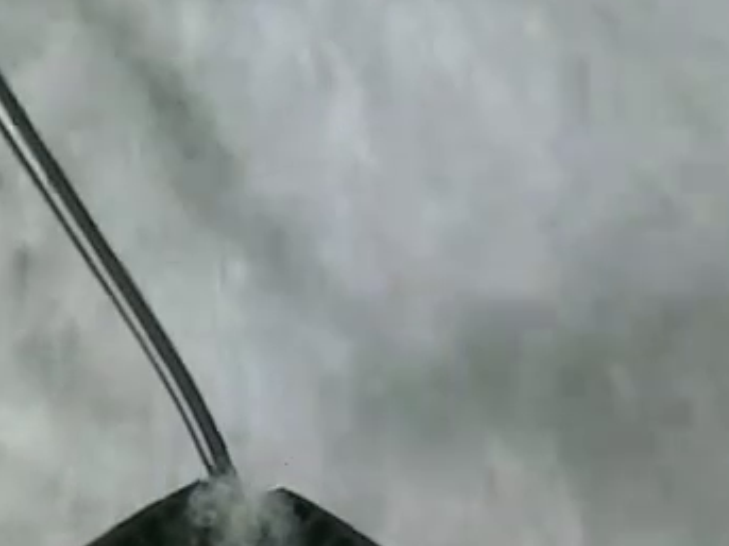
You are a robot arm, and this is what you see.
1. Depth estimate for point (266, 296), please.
5.7 in
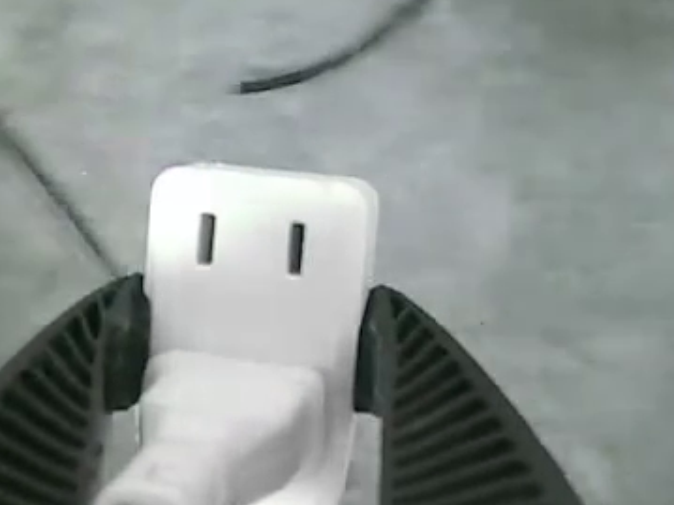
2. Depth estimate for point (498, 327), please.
11.1 in
